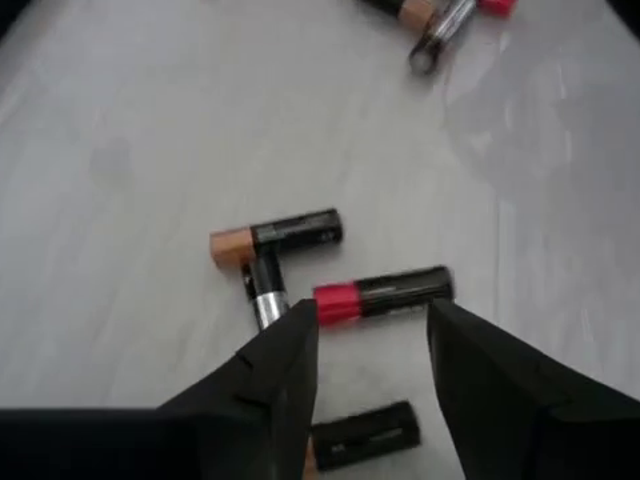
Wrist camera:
The depth of pixel <58, 258> is 167 millimetres.
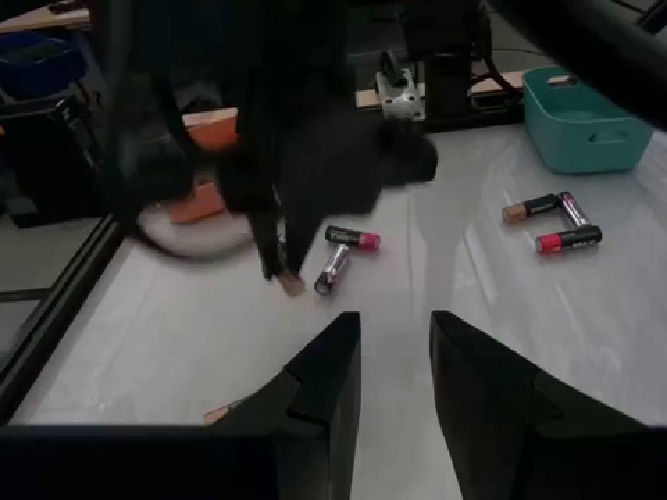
The depth of pixel <666, 364> is 262 millimetres.
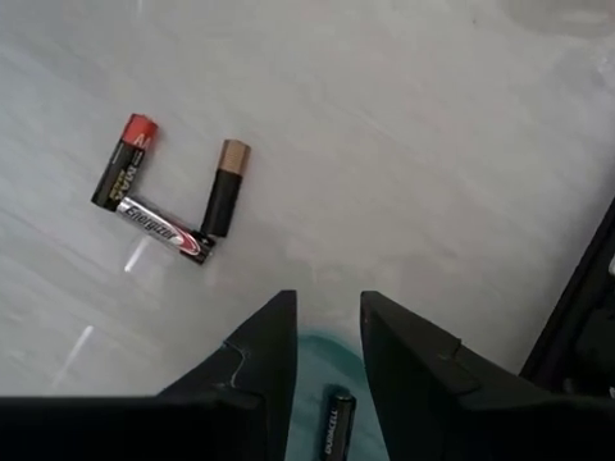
The depth of pixel <251, 222> is 217 millimetres.
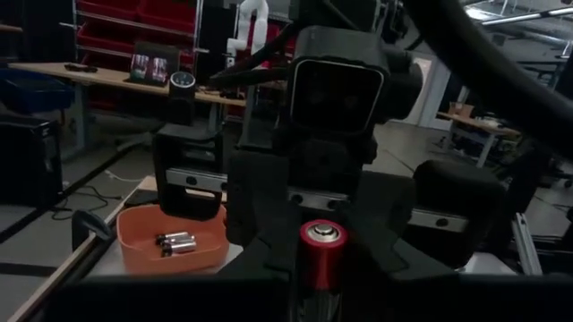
The depth of pixel <539, 207> is 3412 millimetres.
